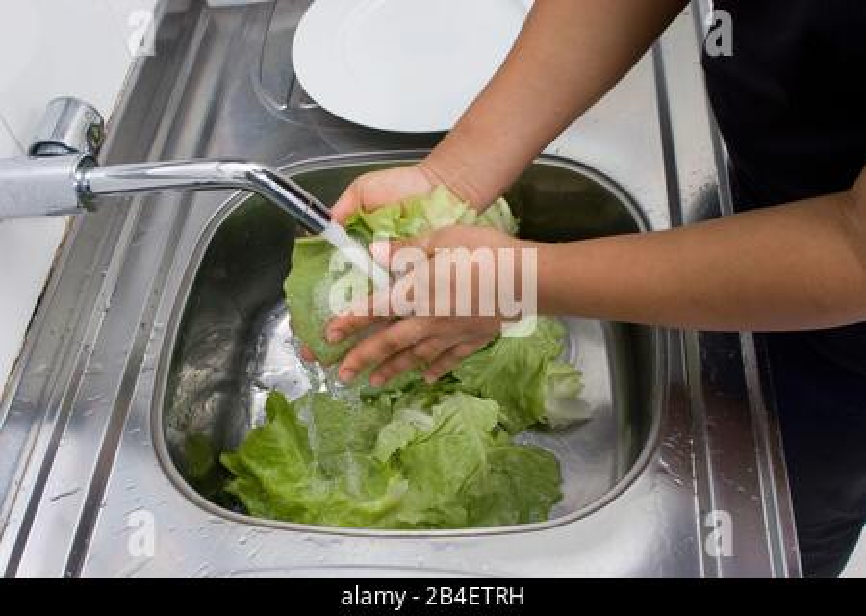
Question: At what distance from the camera does point (407, 314) appear? Report lengths in centimeters. Number only.
Answer: 77.8

Question: Compare the depth of the chrome faucet spout @ (206, 181) and the sink basin; which is closer to the camera?
Answer: chrome faucet spout

Question: What depth would a depth sensor at the camera report for point (210, 245)? Report lengths in centimeters. Number only.
Answer: 90.2

Question: From the camera, how far is point (251, 401)? Report lengths in centimeters. Number only.
Answer: 93.4

